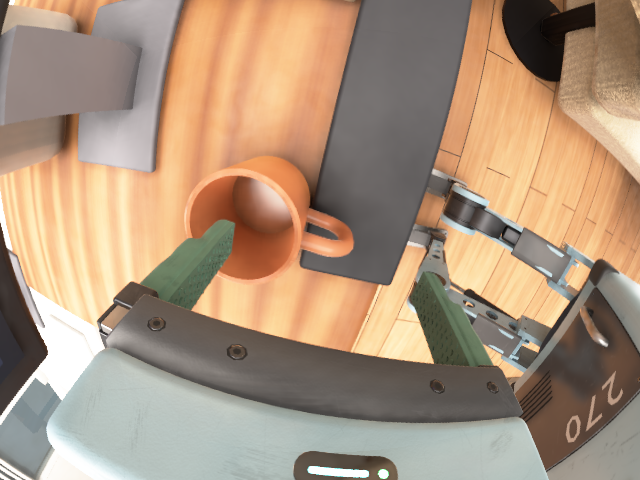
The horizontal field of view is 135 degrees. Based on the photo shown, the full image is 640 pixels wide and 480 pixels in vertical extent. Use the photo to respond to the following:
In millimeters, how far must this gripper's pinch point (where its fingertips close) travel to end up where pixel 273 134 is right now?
122

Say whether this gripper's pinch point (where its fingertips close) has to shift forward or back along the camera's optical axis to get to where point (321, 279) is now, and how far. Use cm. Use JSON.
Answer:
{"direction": "forward", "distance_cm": 11.0}

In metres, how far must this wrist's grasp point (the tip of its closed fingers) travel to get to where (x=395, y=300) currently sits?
1.111

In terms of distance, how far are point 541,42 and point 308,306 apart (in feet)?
4.265

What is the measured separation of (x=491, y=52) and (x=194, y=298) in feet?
3.925

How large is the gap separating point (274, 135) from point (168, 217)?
136mm

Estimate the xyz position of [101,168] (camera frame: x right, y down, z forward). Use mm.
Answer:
(-241, -79, 223)

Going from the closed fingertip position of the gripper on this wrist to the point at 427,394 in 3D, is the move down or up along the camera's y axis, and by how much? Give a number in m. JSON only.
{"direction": "down", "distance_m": 0.025}

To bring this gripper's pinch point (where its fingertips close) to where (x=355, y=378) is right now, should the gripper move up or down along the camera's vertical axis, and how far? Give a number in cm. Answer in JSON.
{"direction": "down", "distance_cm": 1.9}

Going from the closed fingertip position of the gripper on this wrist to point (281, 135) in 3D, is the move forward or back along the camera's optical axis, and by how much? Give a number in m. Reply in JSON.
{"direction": "forward", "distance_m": 0.056}

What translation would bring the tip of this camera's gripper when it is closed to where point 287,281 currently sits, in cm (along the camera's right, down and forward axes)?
(-3.7, 2.8, 11.3)

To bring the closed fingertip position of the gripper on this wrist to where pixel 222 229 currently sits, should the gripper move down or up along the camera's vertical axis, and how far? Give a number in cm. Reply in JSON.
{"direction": "up", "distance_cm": 1.8}

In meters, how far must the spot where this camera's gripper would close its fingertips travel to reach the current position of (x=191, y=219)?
0.090

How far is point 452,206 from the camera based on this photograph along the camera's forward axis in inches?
21.09

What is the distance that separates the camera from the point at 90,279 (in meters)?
0.289

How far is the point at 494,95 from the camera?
787mm

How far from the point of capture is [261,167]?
15.7 cm

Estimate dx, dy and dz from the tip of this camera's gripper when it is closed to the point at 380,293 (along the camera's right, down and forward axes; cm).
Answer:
(26.4, 22.4, 101.3)

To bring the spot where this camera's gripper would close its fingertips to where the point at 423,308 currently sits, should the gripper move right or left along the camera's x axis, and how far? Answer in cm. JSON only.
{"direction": "right", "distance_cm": 5.2}

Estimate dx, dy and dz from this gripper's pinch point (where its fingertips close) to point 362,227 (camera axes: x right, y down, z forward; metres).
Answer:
(0.031, -0.023, 0.073)
